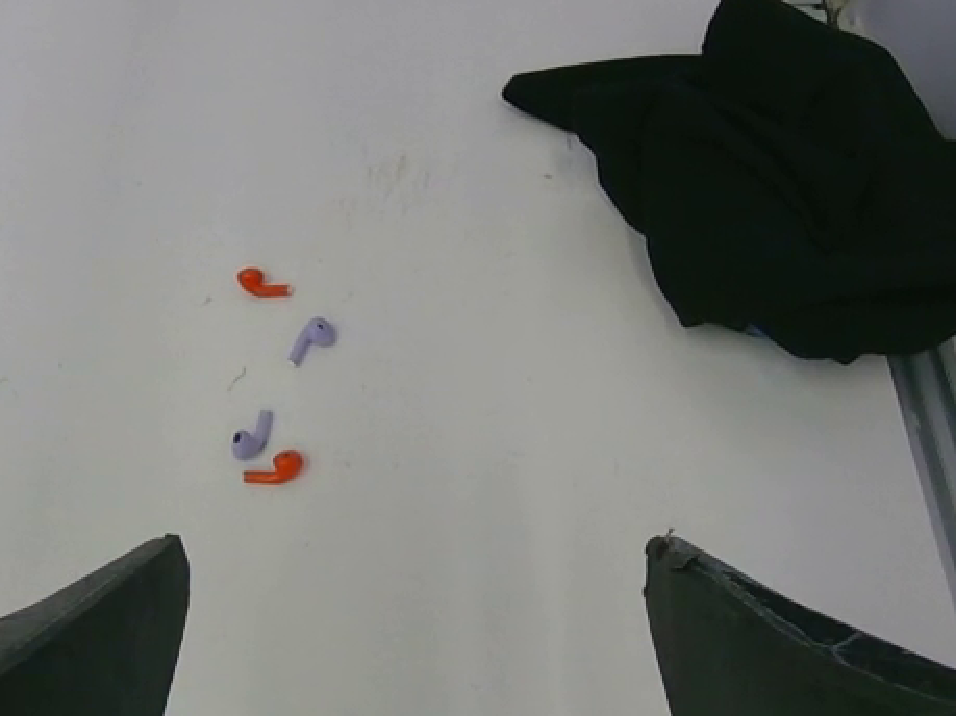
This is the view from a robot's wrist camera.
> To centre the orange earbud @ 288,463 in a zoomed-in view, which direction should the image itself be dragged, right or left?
Right
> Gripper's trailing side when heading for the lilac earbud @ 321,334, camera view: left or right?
Right
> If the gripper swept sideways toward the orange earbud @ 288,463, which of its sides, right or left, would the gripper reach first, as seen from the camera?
Right
